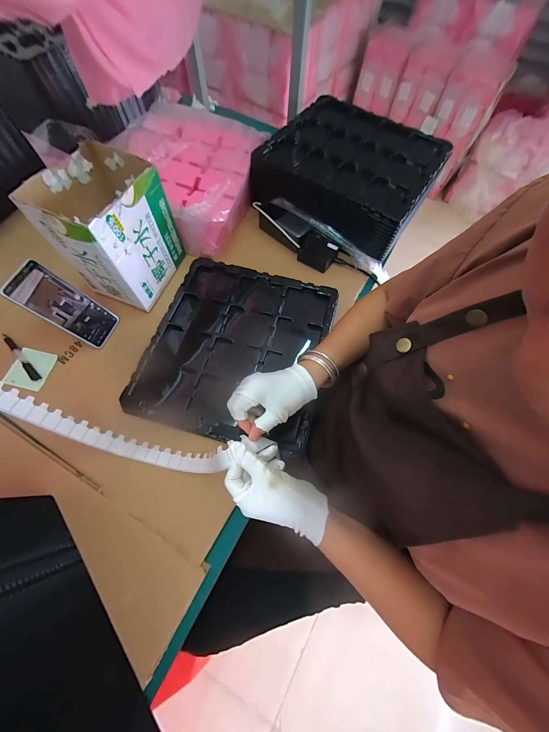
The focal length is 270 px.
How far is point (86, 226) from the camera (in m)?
0.44
